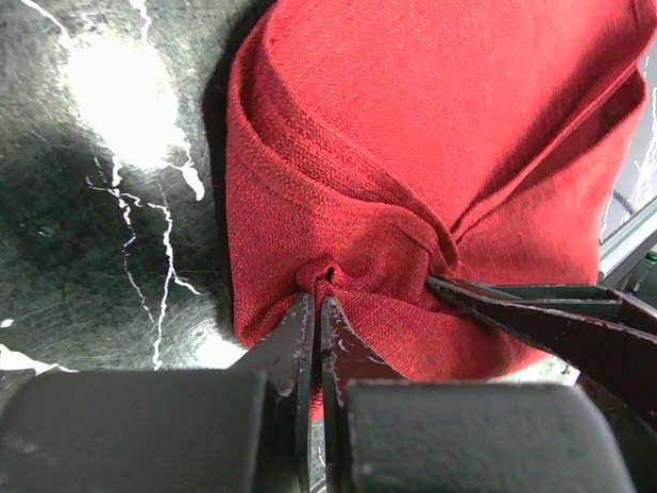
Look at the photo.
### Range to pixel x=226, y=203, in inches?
About 5.0 in.

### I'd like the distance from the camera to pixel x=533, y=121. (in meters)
It's roughly 0.209 m from the lens.

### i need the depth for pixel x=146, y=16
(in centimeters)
I'd say 9.9 cm.

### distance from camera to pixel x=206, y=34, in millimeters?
About 108 mm from the camera.

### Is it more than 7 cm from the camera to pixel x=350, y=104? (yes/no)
Yes

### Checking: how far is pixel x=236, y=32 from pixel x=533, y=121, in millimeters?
Best guess: 160 mm.

